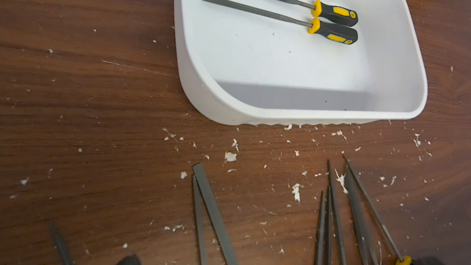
**Where is the white storage box at (259, 72) left-right relative to the gripper fingers, and how far? Tell me briefly.**
It's 1.5 centimeters left.

**Would a 9.4 centimeters advance of the TCP along its approach vector fall short of the white storage box at (259, 72)?**
yep

